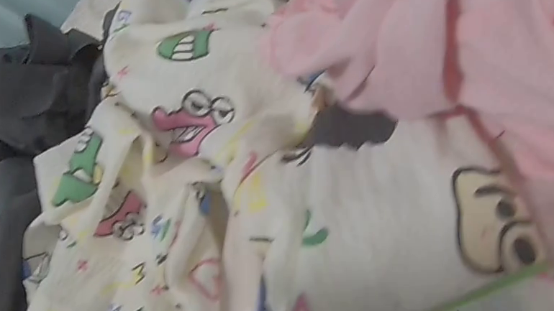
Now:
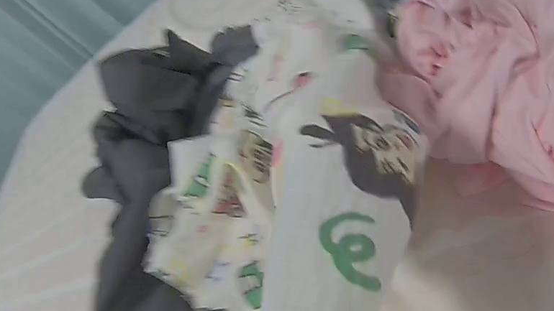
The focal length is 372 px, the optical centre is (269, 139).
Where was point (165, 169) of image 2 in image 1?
[32, 191]
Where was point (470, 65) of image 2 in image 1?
out of view
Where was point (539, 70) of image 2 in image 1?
out of view
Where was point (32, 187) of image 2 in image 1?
out of view
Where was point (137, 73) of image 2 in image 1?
out of view
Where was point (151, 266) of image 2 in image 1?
out of view
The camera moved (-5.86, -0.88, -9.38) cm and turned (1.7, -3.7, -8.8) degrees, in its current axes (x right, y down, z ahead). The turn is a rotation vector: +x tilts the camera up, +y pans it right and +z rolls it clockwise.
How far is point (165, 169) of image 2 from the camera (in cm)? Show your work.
Same point in image 1: (32, 191)
Lens distortion: too large to triangulate
Estimated depth ≈ 32.9 cm
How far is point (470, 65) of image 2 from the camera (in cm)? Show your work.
Same point in image 1: out of view, so can't triangulate
Estimated depth ≈ 19.4 cm
